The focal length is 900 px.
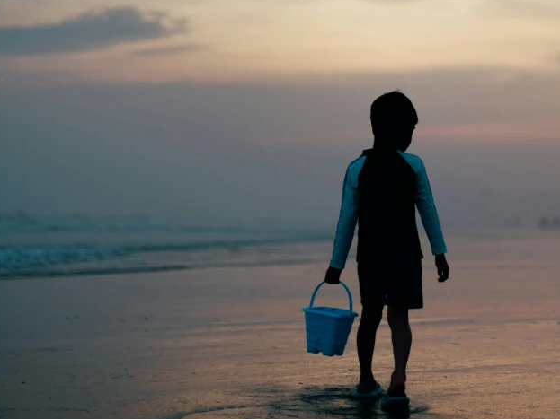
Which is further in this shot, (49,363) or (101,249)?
(101,249)

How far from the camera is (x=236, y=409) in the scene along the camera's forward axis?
16.5 ft

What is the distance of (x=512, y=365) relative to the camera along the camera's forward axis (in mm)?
6408

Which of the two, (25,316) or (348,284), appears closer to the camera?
(25,316)

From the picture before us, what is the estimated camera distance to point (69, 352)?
23.6 feet

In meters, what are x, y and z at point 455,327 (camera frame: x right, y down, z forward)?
(1.65, 1.11, 8.48)

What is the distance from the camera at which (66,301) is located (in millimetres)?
11090

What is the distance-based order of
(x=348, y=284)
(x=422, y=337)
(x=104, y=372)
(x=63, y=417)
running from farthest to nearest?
1. (x=348, y=284)
2. (x=422, y=337)
3. (x=104, y=372)
4. (x=63, y=417)

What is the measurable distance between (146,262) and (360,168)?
555 inches

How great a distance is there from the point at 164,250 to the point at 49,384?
1859cm

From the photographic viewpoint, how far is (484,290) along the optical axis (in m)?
12.2

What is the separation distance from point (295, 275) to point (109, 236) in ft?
69.2

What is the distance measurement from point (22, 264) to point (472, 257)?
9582 millimetres

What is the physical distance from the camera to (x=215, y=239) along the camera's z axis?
32.8 meters

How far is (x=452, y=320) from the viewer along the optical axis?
894cm

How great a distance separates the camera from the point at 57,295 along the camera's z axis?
1173 centimetres

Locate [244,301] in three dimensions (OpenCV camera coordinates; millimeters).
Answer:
(-428, 1119, 11032)

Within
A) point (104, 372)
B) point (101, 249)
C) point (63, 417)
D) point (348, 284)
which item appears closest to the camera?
point (63, 417)

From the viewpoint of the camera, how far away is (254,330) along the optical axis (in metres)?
8.41

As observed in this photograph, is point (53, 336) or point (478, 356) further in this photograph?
point (53, 336)

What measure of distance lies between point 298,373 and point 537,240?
26798 millimetres

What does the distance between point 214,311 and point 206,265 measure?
26.6 ft

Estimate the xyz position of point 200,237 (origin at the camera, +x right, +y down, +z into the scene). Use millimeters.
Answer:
(-3092, 1077, 34916)
